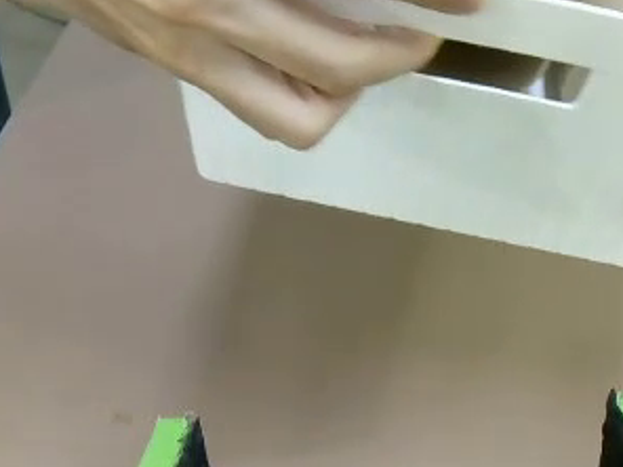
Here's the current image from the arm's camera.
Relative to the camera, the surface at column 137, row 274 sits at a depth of 20.9in.
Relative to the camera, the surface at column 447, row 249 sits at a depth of 21.2in.
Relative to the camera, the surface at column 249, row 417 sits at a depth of 18.6in.
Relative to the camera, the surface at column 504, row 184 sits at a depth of 11.4in.
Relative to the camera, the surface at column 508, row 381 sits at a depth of 19.0in.
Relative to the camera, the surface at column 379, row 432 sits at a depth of 18.3in.
